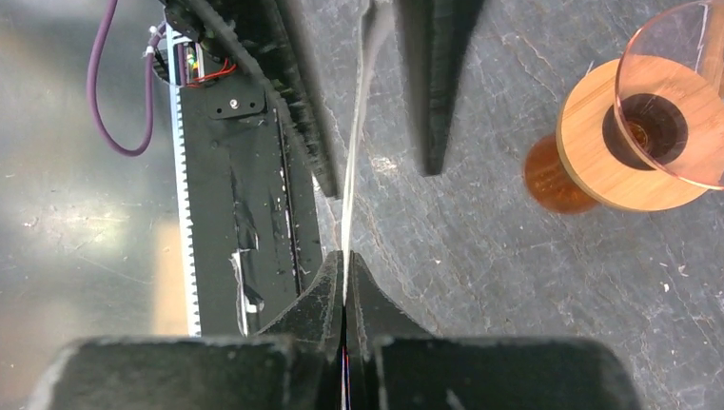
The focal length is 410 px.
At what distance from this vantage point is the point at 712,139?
30.6 cm

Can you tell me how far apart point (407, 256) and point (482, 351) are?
0.419 metres

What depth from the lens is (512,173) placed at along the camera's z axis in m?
0.455

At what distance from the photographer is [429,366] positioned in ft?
0.107

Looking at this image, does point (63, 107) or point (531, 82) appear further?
point (63, 107)

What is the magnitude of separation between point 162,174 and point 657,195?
1.593 feet

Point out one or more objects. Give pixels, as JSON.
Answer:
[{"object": "dripper", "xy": [648, 141]}, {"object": "coffee filter", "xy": [356, 126]}]

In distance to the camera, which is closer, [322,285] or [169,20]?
[322,285]

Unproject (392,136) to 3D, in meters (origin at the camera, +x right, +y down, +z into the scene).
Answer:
(0.034, -0.078, 0.469)

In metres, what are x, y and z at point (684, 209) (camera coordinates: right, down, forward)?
(0.339, 0.005, 0.437)

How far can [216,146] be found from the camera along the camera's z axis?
0.476 meters

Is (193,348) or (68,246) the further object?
(68,246)

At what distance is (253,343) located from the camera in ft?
0.110

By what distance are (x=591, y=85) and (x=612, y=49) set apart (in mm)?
199

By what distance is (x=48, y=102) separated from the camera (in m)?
0.501

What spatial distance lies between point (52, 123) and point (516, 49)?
0.566 m

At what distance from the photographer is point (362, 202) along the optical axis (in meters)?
0.461

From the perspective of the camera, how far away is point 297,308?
3.65 inches
